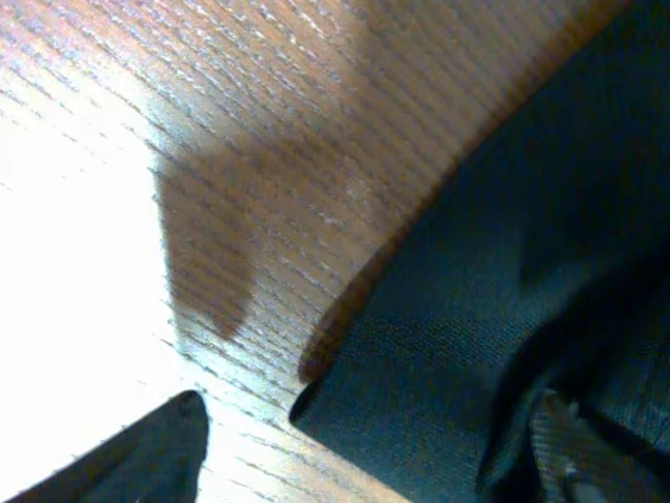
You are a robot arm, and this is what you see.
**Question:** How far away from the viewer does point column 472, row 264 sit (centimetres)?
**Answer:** 11.0

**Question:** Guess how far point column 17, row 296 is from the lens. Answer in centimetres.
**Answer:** 10.4

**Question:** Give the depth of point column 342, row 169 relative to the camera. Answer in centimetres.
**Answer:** 10.4

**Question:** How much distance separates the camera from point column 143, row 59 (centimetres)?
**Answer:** 9.2

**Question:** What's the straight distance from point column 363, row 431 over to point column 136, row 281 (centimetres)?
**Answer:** 6.4

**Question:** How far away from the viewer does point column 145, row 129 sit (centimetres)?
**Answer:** 9.6

